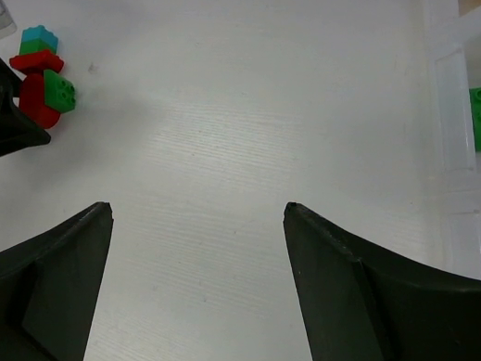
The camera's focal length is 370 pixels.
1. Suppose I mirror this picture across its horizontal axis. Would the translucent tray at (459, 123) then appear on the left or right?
Right
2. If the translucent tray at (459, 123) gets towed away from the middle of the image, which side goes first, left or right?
Right
